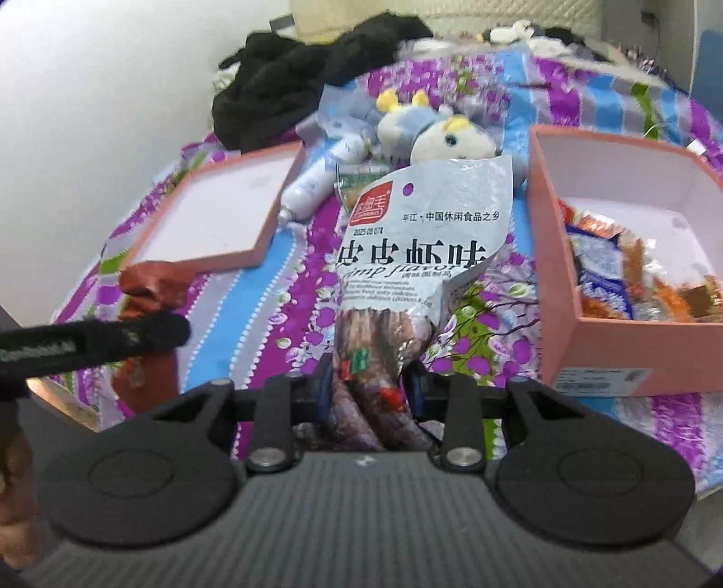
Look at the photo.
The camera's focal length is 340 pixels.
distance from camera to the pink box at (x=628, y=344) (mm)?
~183 mm
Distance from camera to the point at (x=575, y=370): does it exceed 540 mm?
no
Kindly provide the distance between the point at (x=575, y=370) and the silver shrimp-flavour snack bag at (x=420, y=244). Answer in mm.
~186 mm
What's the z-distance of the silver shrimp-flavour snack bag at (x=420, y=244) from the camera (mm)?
~136 mm
